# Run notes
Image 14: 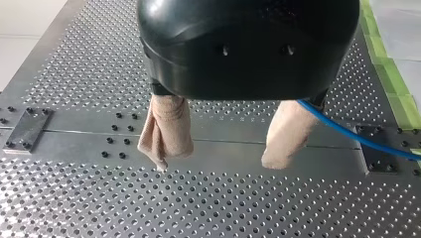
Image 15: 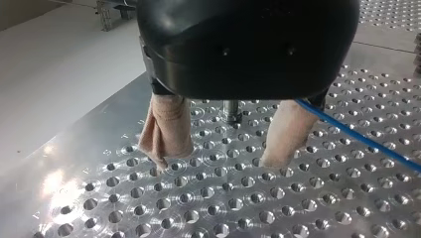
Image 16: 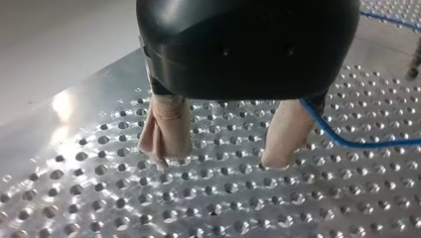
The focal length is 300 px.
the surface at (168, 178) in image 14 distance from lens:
494 mm
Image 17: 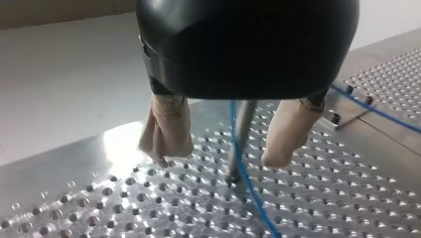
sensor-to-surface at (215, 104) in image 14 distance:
600 mm
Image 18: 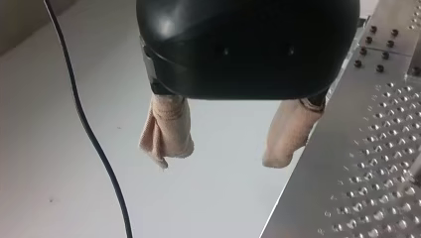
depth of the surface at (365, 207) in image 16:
200 mm
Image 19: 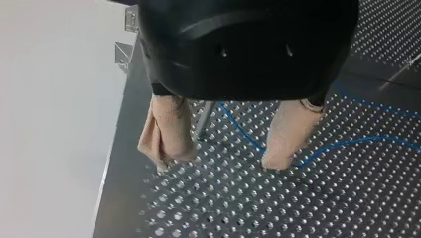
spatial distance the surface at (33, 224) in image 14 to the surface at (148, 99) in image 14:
290 mm
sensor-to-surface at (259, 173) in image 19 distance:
432 mm
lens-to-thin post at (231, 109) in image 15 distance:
244 mm
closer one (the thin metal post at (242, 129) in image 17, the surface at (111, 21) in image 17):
the thin metal post at (242, 129) in image 17
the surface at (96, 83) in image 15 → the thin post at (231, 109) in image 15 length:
1492 mm
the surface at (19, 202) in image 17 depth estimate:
227 mm
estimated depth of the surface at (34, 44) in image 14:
1814 mm
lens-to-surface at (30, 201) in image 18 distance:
1189 mm
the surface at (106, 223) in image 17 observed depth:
224 mm
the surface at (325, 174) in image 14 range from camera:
503 mm
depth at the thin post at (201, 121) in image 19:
401 mm
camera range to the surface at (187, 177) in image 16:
208 mm
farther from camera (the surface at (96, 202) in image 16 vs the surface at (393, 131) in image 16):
the surface at (393, 131) in image 16
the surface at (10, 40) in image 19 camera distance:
558 mm
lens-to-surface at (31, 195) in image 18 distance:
1207 mm
